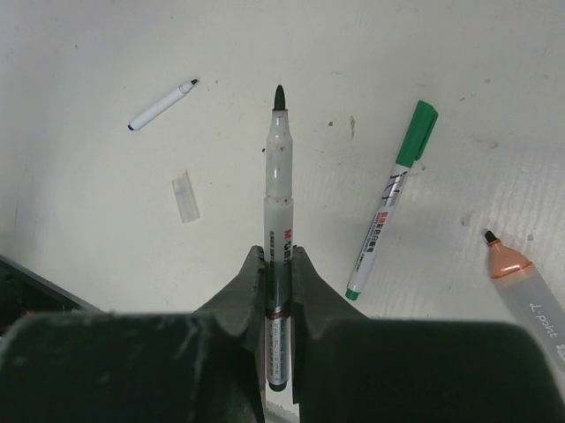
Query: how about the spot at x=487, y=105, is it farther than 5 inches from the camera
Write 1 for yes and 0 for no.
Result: 1
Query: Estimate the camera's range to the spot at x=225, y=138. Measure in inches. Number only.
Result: 11.4
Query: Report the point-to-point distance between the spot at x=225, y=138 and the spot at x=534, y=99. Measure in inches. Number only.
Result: 8.5
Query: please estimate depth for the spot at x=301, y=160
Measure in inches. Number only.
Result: 10.3
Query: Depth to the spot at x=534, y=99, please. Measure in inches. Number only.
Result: 7.8
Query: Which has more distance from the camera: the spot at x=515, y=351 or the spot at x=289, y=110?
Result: spot at x=289, y=110
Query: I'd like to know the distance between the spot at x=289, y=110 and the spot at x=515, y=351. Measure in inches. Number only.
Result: 9.8
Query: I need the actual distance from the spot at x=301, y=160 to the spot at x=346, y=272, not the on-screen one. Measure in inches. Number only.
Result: 3.5
